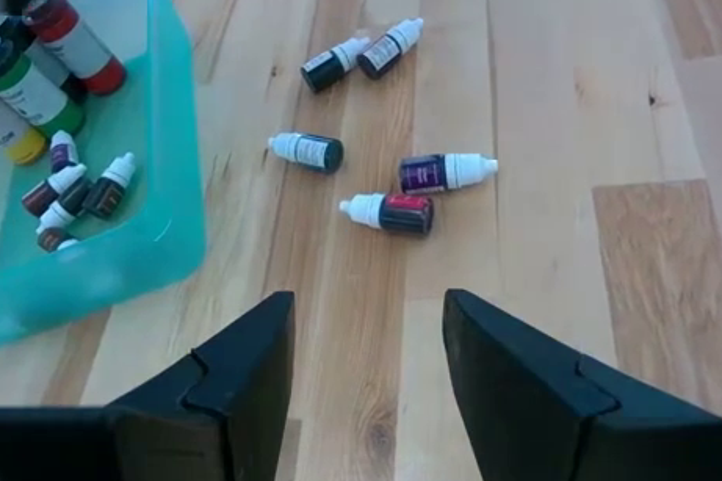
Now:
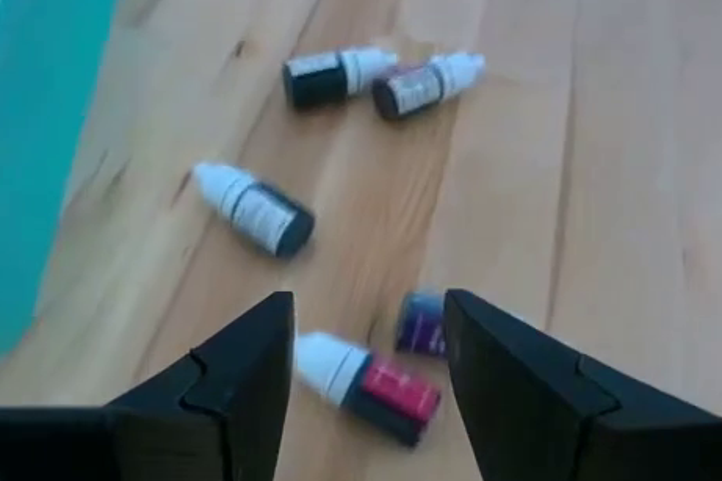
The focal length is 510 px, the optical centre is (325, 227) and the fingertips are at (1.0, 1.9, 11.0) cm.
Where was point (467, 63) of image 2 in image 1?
[411, 25]
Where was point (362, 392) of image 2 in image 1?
[387, 212]
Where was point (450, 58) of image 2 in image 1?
[399, 26]
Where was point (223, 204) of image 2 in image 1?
[289, 154]
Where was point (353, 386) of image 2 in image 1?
[381, 211]
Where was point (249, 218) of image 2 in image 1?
[305, 154]
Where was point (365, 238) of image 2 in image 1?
[375, 147]
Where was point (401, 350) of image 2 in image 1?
[405, 188]
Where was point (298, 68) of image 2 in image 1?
[309, 66]
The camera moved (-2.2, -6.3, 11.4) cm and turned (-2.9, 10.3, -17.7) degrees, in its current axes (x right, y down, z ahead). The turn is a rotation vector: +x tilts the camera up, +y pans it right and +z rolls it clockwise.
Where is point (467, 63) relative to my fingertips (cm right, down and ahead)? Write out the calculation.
Same point in image 1: (411, 25)
Lens distortion: small
With the camera's turn undone = (411, 25) rotated by (2.9, -10.3, 17.7) degrees = (381, 22)
Disparity in x = 381 − 467 = -86 px
Pixels from centre = 381 − 325 = 56 px
Depth = (focal length × move right − pixels from centre × move ahead) / disparity = (510 × (-2.2) − 56 × 11.4) / (-86) = (-1122 − 638.4) / (-86) = -1760.4 / (-86) = 20.5 cm
Right of the camera = (x − centre x) × depth / focal length = (467 − 325) × 20.5 / 510 = 5.7 cm
Down from the camera = (y − centre y) × depth / focal length = (63 − 227) × 20.5 / 510 = -6.6 cm
From the fingertips = (right, down, depth) − fingertips = (5.7, -6.6, 20.5) − (1.0, 1.9, 11.0) = (4.7, -8.5, 9.5) cm
Between the fingers? no
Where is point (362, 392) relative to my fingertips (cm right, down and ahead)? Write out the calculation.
Same point in image 1: (387, 212)
Lens distortion: small
With the camera's turn undone = (387, 212) rotated by (2.9, -10.3, 17.7) degrees = (302, 192)
Disparity in y = 192 − 392 = -200 px
Pixels from centre = 192 − 227 = -35 px
Depth = (focal length × move down − pixels from centre × move ahead) / disparity = (510 × (-6.3) − (-35) × 11.4) / (-200) = (-3213 − (-399)) / (-200) = -2814 / (-200) = 14.1 cm
Right of the camera = (x − centre x) × depth / focal length = (362 − 325) × 14.1 / 510 = 1.0 cm
Down from the camera = (y − centre y) × depth / focal length = (392 − 227) × 14.1 / 510 = 4.6 cm
From the fingertips = (right, down, depth) − fingertips = (1.0, 4.6, 14.1) − (1.0, 1.9, 11.0) = (0.0, 2.7, 3.1) cm
Between the fingers? no
